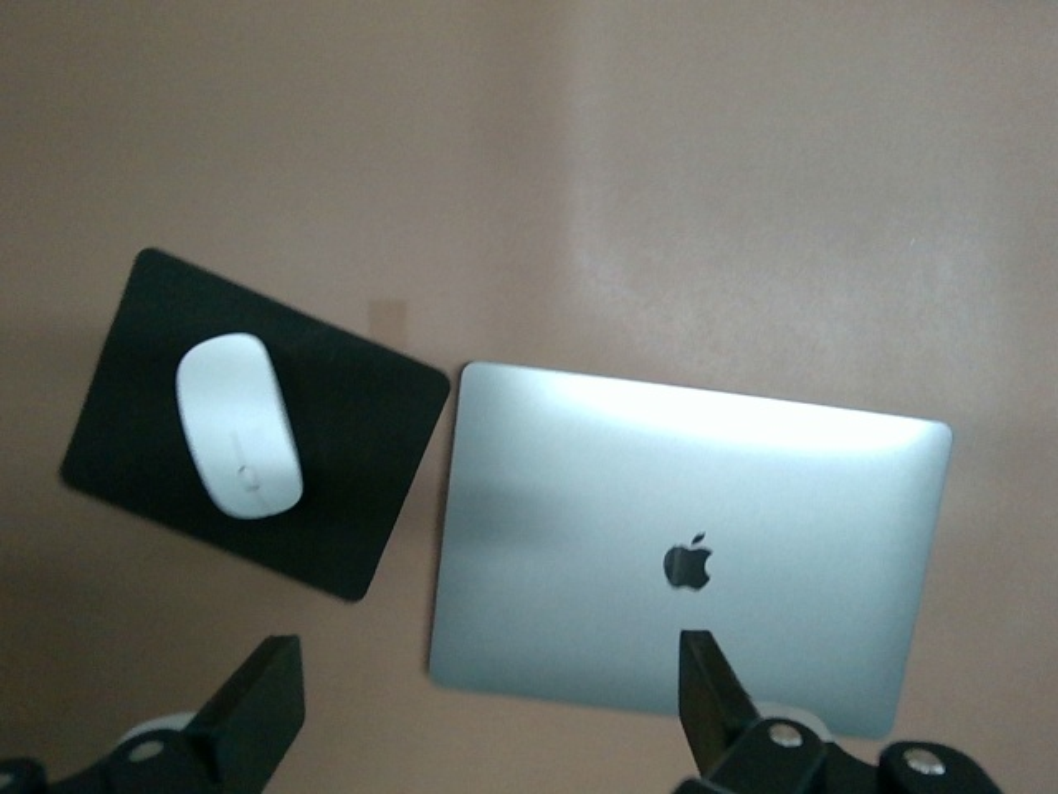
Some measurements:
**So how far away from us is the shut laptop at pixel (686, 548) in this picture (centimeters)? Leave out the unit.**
40

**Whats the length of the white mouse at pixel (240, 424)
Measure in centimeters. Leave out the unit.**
11

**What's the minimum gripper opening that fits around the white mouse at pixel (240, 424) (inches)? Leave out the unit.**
2

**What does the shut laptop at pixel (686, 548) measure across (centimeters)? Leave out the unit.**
21

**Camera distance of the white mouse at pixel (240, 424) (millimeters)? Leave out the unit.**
374

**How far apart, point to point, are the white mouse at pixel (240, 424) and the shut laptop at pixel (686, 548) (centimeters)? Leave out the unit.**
28

